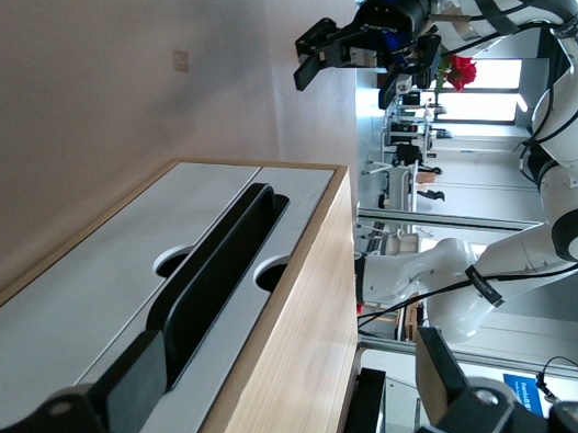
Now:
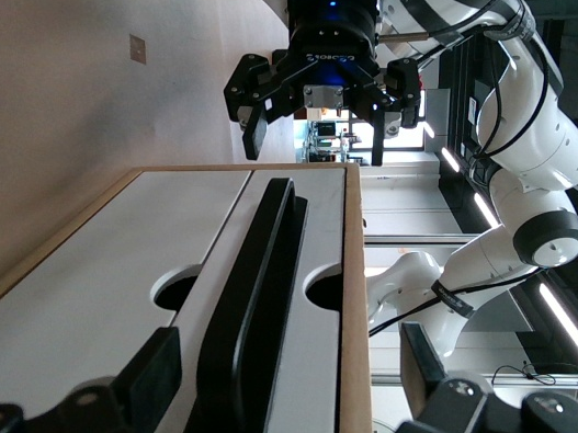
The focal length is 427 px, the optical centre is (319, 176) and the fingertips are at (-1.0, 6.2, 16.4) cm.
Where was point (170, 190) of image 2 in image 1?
[195, 179]
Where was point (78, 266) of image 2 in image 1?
[114, 239]
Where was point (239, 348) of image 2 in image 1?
[174, 309]
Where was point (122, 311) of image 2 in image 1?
[132, 276]
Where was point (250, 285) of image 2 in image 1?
[198, 268]
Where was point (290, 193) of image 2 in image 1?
[264, 196]
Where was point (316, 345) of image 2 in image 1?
[244, 314]
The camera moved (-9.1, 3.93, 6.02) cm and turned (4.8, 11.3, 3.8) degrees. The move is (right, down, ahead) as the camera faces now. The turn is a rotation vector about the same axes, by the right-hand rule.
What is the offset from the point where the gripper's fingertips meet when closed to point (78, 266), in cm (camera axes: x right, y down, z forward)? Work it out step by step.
Same point in image 1: (114, 239)
Lens distortion: small
Corrected for the turn = (114, 239) rotated by (-4.8, -11.3, -3.8) degrees = (-1, 305)
Disparity in x = -1 - 78 = -79 px
Pixels from centre = -1 - 319 = -320 px
Depth = (focal length · move right - pixels from centre · move ahead) / disparity = (427 · (-9.1) - (-320) · 6.02) / (-79) = (-3885.7 - (-1926.4)) / (-79) = -1959.3 / (-79) = 24.8 cm
Right of the camera ≈ -14.2 cm
Down from the camera ≈ 5.3 cm
Offset = (right, down, depth) - fingertips = (-14.2, 5.3, 24.8) - (-1.0, 6.2, 16.4) = (-13.2, -0.9, 8.4) cm
Between the fingers? no
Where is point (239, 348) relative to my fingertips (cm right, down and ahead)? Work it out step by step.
Same point in image 1: (174, 309)
Lens distortion: small
Corrected for the turn = (174, 309) rotated by (-4.8, -11.3, -3.8) degrees = (77, 378)
Disparity in x = 77 - 239 = -162 px
Pixels from centre = 77 - 319 = -242 px
Depth = (focal length · move right - pixels from centre · move ahead) / disparity = (427 · (-9.1) - (-242) · 6.02) / (-162) = (-3885.7 - (-1456.84)) / (-162) = -2428.86 / (-162) = 15.0 cm
Right of the camera = (x - centre x) · depth / focal length = (239 - 319) · 15.0 / 427 = -2.8 cm
Down from the camera = (y - centre y) · depth / focal length = (348 - 176) · 15.0 / 427 = 6.0 cm
Offset = (right, down, depth) - fingertips = (-2.8, 6.0, 15.0) - (-1.0, 6.2, 16.4) = (-1.8, -0.2, -1.4) cm
Between the fingers? yes
